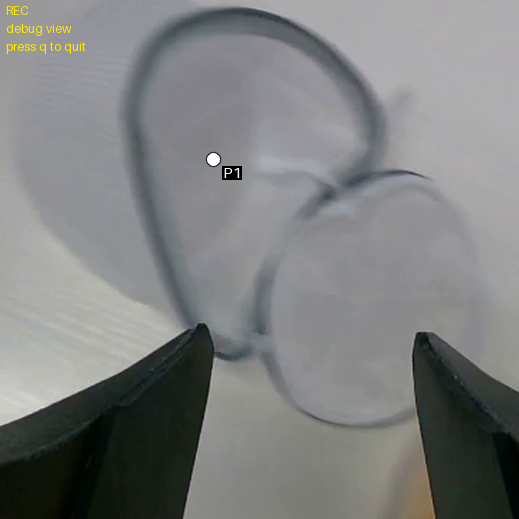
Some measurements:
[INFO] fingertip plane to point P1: 20.7 centimeters
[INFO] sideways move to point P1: left: 7.5 centimeters
